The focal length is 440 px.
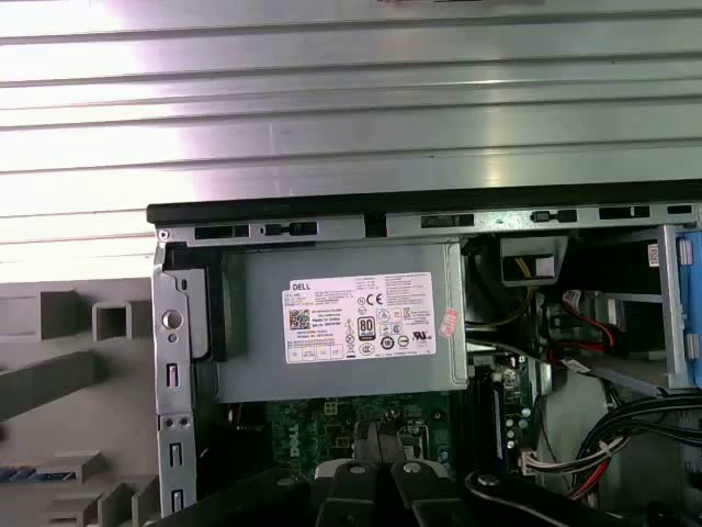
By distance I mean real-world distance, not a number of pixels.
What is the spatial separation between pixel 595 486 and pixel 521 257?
0.677 ft

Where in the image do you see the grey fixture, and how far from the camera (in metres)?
[55,379], 0.322 metres

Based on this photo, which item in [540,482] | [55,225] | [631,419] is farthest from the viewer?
[55,225]

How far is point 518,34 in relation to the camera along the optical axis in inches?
15.30

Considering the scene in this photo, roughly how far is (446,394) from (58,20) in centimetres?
47.2

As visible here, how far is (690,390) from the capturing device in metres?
0.224

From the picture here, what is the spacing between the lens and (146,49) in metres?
0.382

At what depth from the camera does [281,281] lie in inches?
8.74

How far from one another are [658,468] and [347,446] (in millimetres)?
276

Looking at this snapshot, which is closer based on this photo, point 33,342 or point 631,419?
point 631,419

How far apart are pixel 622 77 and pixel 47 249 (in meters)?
0.535

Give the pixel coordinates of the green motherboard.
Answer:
[329, 429]

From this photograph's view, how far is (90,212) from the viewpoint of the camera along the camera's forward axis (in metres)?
0.377

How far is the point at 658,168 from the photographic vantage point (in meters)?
0.389

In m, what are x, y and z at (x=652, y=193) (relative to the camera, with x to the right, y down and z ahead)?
(0.152, -0.038, 0.217)

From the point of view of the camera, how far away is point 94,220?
1.237ft

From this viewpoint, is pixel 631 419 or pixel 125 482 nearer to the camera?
pixel 631 419

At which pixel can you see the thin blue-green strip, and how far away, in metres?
[30,475], 0.348 metres

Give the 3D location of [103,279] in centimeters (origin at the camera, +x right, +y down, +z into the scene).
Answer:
(-21.1, 0.9, 37.1)

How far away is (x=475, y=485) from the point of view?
111 millimetres
